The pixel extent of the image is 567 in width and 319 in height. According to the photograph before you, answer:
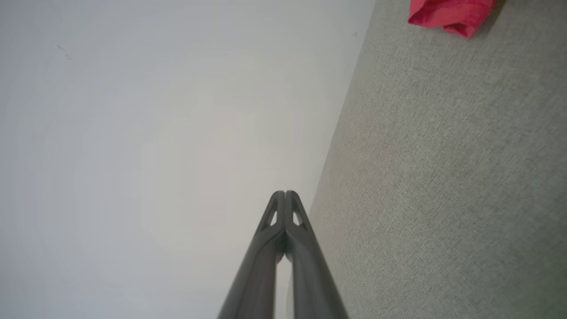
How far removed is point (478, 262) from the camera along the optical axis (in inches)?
4.96

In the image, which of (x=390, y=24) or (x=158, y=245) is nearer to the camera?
(x=390, y=24)

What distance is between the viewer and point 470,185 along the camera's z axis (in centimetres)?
13.6

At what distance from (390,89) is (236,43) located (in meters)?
0.41

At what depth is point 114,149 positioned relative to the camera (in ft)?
2.05

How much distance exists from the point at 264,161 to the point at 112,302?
99.4 cm

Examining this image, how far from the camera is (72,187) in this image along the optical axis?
631mm

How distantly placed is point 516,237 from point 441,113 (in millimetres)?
95

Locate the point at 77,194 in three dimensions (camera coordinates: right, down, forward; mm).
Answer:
(-624, 111, 643)

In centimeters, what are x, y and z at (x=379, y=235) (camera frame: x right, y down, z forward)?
(9.8, 7.7, 21.8)

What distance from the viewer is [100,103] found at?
56.3 cm

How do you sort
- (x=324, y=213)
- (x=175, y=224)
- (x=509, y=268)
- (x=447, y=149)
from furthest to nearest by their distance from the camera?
(x=175, y=224) > (x=324, y=213) > (x=447, y=149) > (x=509, y=268)

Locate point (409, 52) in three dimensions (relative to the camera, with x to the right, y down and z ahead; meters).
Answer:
(0.125, -0.104, 0.212)

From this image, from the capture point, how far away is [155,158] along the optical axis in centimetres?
64.4

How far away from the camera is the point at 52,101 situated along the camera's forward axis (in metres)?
0.55

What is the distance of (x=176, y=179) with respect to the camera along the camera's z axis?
0.68m

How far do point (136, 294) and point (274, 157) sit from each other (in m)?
0.92

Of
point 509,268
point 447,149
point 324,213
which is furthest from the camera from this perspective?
point 324,213

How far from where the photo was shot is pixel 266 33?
0.51 meters

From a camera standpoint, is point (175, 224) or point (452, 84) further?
point (175, 224)

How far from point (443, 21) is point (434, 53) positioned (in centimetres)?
2.9

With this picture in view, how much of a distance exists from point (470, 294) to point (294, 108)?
53.3 cm

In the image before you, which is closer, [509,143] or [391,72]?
[509,143]
